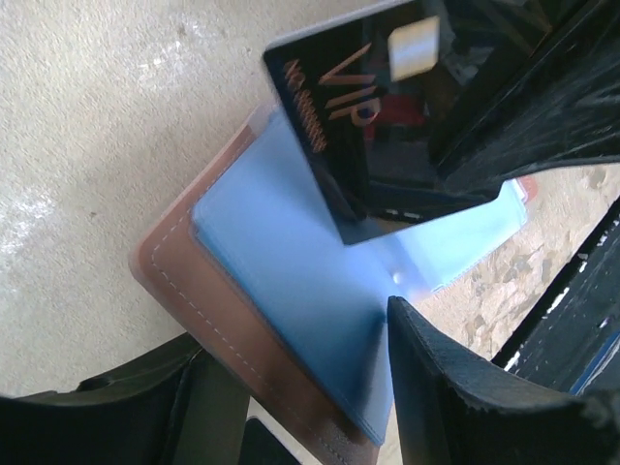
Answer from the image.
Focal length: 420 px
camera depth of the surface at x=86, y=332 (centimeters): 13.9
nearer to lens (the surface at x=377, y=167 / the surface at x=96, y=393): surface at x=96, y=393
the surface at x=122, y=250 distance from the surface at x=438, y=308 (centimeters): 13.4
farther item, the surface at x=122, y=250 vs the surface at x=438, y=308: surface at x=438, y=308
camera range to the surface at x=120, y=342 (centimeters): 14.3
